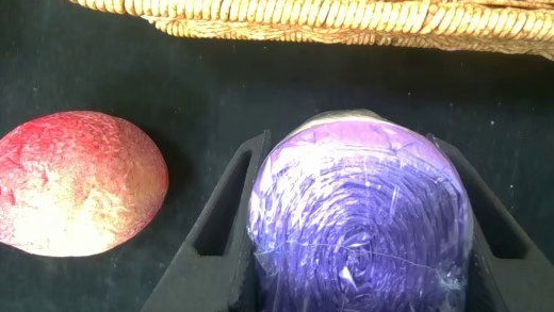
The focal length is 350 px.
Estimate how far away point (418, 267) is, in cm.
7.8
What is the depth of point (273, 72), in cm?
18.1
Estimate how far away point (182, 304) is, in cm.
6.6
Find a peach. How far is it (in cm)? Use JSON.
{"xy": [75, 176], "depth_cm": 13.6}
